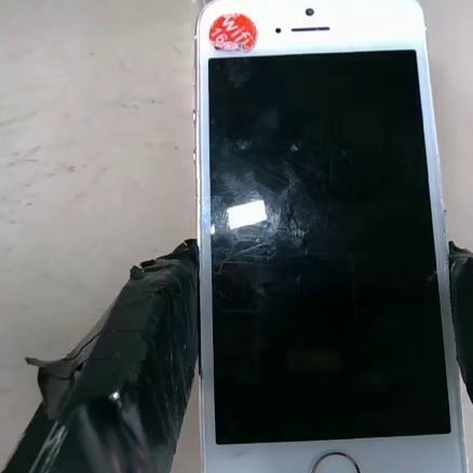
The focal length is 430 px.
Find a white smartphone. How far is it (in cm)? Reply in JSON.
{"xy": [329, 367], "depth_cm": 8.8}
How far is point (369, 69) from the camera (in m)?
0.098
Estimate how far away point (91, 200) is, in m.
0.106
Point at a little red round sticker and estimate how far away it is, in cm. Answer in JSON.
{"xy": [233, 30], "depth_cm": 9.9}
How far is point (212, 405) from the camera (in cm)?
8.8
